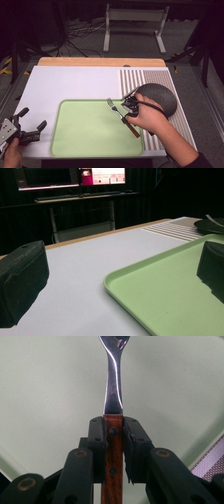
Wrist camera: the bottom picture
### How far does the camera sit from the pale green tray at (21, 388) in cm? Leave out the unit.
18.2

### How far is the point at (8, 396) located from the pale green tray at (21, 388) in cm? Leave out the unit.
2.2

### Is the gap between the camera and the point at (110, 447) smaller than 5 centimetres? Return a boolean.
False

### Report the depth value at the point at (166, 358). [cm] Leave out the unit.
16.5

### How far from the camera would you say the point at (167, 410) is in cm? Leave out the unit.
16.6

### How much distance separates the camera from the point at (82, 416) in cm? Leave out the unit.
17.6

### Give me the depth of the point at (85, 365). [cm] Leave out the unit.
17.4

### Which has more distance from the camera: the point at (219, 414) or the point at (8, 396)?
point at (8, 396)

